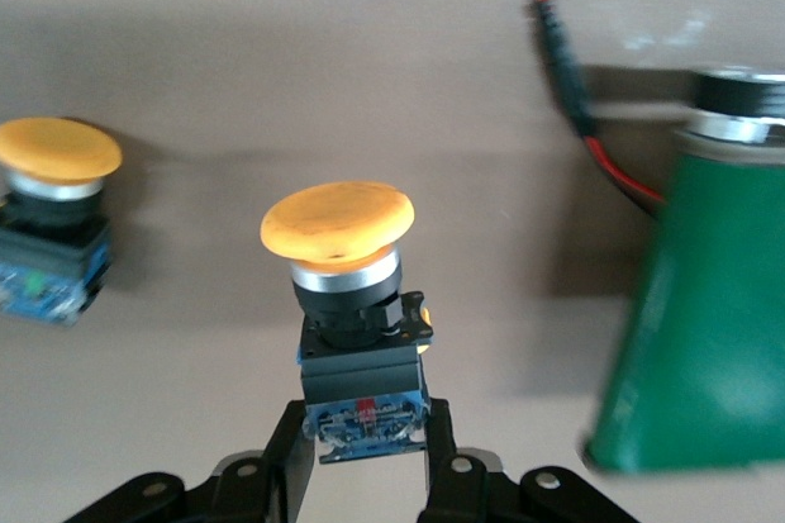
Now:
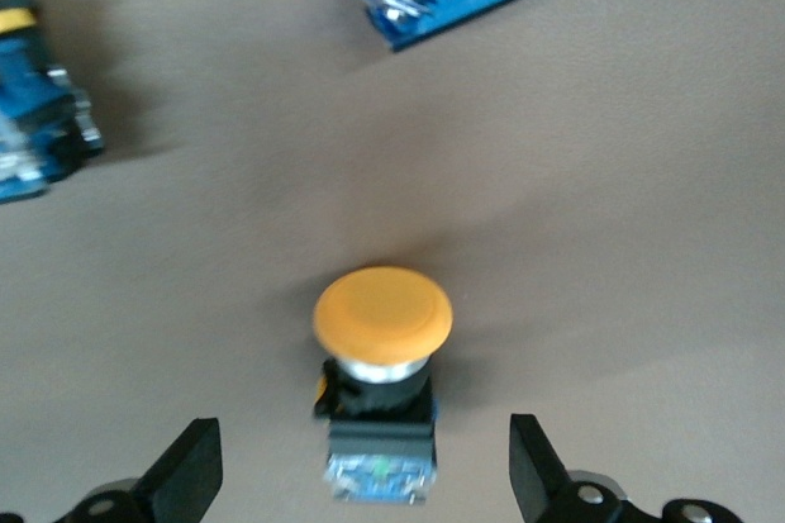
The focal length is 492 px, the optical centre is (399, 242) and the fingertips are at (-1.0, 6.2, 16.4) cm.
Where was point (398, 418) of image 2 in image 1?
[53, 238]
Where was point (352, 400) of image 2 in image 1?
[11, 209]
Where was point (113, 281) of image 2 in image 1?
out of view
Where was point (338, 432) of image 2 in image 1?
[0, 239]
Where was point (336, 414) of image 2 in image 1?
[0, 222]
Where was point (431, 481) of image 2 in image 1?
[77, 305]
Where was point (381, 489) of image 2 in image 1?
[33, 305]
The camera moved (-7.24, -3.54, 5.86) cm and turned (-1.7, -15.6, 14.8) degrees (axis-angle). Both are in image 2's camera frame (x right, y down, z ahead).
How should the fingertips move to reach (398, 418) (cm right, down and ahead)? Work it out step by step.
Match in image 1: (53, 238)
Lens distortion: small
Corrected for the turn = (53, 238) rotated by (1.7, 15.6, -14.8) degrees = (231, 286)
Parallax in x = 231 - 398 = -167 px
Pixels from centre = 231 - 399 = -168 px
Depth = (focal length · move right - pixels from centre · move ahead) / parallax = (492 · (-7.24) - (-168) · 5.86) / (-167) = (-3562.08 - (-984.48)) / (-167) = -2577.6 / (-167) = 15.4 cm
Right of the camera = (x - centre x) · depth / focal length = (398 - 399) · 15.4 / 492 = 0.0 cm
Down from the camera = (y - centre y) · depth / focal length = (418 - 242) · 15.4 / 492 = 5.5 cm
From the fingertips = (right, down, depth) - fingertips = (0.0, 5.5, 15.4) - (-1.0, 6.2, 16.4) = (1.0, -0.7, -1.0) cm
Would the fingertips close on that exact spot? yes
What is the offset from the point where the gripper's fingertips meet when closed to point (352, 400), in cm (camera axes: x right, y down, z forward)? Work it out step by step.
Match in image 1: (11, 209)
Lens distortion: small
Corrected for the turn = (11, 209) rotated by (1.7, 15.6, -14.8) degrees = (194, 270)
Parallax in x = 194 - 352 = -158 px
Pixels from centre = 194 - 399 = -205 px
Depth = (focal length · move right - pixels from centre · move ahead) / parallax = (492 · (-7.24) - (-205) · 5.86) / (-158) = (-3562.08 - (-1201.3)) / (-158) = -2360.78 / (-158) = 14.9 cm
Right of the camera = (x - centre x) · depth / focal length = (352 - 399) · 14.9 / 492 = -1.4 cm
Down from the camera = (y - centre y) · depth / focal length = (400 - 242) · 14.9 / 492 = 4.8 cm
From the fingertips = (right, down, depth) - fingertips = (-1.4, 4.8, 14.9) - (-1.0, 6.2, 16.4) = (-0.4, -1.4, -1.5) cm
Would the fingertips close on that exact spot? maybe
